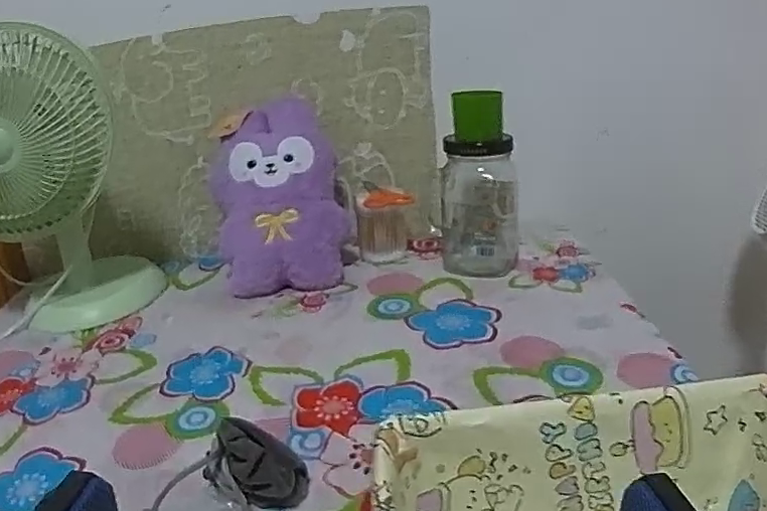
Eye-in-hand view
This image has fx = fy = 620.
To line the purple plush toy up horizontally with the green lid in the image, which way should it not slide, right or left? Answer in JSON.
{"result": "left"}
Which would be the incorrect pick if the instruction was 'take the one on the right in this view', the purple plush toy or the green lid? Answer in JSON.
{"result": "the purple plush toy"}
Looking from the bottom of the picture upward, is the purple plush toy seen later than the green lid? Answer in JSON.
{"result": "no"}
